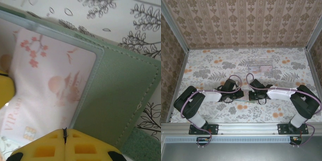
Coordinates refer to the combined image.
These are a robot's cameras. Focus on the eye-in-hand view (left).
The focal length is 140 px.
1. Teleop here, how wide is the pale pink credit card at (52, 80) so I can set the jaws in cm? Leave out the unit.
5.0
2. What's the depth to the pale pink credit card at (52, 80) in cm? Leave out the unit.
9.8
